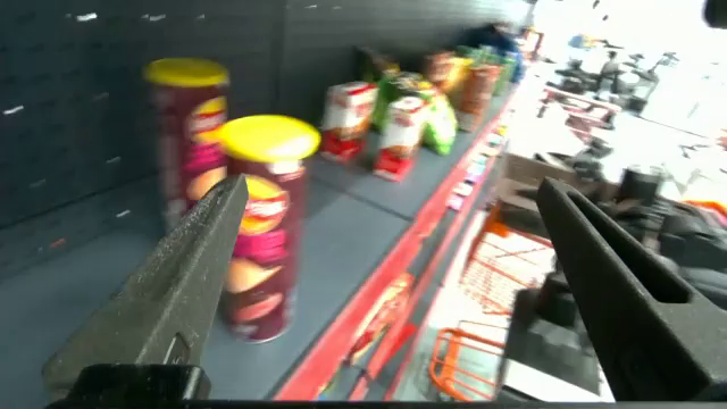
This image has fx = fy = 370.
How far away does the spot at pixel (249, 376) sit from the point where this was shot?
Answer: Somewhere near 34.1 centimeters.
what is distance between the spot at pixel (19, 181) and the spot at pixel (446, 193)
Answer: Roughly 67.3 centimeters.
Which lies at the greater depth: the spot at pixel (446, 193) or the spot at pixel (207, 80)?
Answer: The spot at pixel (446, 193), by depth.
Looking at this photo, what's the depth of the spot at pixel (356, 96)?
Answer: The depth is 72.4 centimeters.
